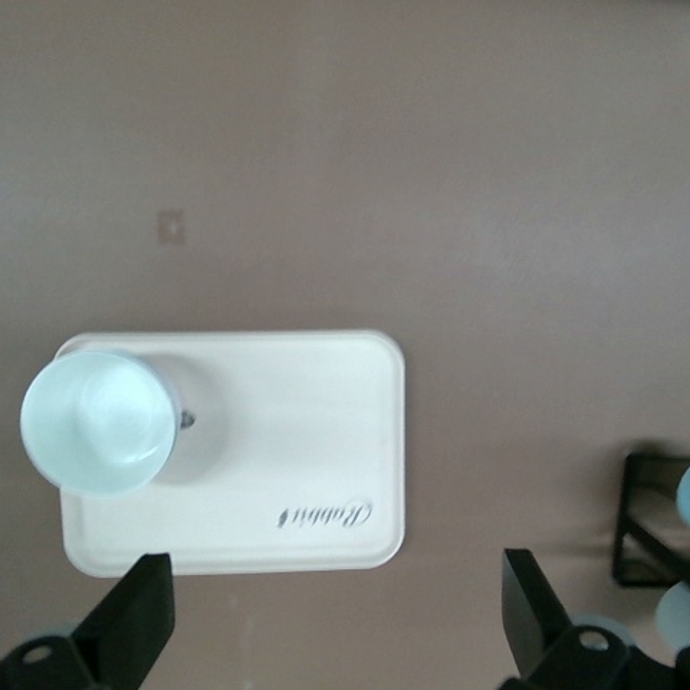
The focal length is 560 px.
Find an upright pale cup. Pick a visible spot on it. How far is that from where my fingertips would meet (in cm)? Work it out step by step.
Where the fingertips would meet: at (340, 561), depth ≈ 16.4 cm
Upright pale cup: at (98, 423), depth ≈ 48.2 cm
Forward = object depth - fingertip depth = 48.2 - 16.4 = 31.8 cm
Right of the fingertips ≈ -23.1 cm
Down from the fingertips ≈ 0.1 cm
Distance = √(forward² + right² + down²) = √(31.8² + (-23.1)² + 0.1²) = 39.3 cm
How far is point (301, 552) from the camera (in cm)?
52.3
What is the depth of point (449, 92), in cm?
48.3
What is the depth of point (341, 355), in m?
0.503
